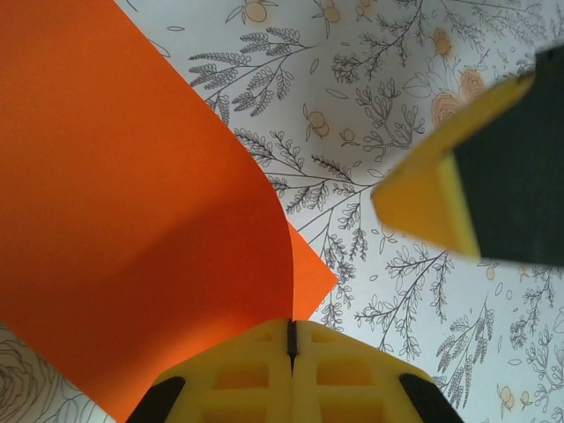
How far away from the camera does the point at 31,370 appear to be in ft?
0.356

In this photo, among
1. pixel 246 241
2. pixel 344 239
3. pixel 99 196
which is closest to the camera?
pixel 99 196

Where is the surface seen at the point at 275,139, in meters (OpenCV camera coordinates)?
(-0.005, -0.034, 0.162)

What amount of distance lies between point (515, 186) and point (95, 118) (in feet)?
0.464

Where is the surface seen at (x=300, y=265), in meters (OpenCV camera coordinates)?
(0.007, 0.025, 0.158)

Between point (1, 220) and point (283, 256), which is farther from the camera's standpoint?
point (283, 256)

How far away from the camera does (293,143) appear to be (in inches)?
6.54

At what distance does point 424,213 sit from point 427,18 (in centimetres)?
18.5

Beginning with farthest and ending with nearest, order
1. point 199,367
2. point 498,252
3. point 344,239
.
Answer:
point 344,239
point 498,252
point 199,367

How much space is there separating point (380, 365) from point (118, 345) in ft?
0.312

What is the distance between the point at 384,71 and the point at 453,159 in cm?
12.5

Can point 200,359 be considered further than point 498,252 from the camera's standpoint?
No

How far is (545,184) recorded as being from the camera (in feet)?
0.305

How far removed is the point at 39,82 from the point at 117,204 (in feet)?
0.164

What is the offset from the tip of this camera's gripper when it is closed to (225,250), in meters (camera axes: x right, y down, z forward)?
(-0.027, -0.018, 0.048)

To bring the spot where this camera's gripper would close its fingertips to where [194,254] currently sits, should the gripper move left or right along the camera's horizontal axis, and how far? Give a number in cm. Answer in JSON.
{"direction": "left", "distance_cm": 3.8}

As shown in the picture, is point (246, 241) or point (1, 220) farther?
point (246, 241)

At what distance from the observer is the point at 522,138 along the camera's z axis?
0.300ft

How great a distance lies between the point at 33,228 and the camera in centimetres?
11.3

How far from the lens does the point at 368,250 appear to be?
0.178m

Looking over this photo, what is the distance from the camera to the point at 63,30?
0.410 feet

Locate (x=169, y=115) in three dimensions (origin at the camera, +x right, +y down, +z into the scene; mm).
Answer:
(-47, -39, 140)

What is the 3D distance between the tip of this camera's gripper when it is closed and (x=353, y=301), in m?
0.082

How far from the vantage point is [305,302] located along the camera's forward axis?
156 mm

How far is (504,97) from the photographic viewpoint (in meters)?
0.107

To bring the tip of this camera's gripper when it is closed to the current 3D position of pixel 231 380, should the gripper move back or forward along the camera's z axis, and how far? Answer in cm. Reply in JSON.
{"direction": "back", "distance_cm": 2.2}

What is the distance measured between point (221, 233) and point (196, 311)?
0.107ft
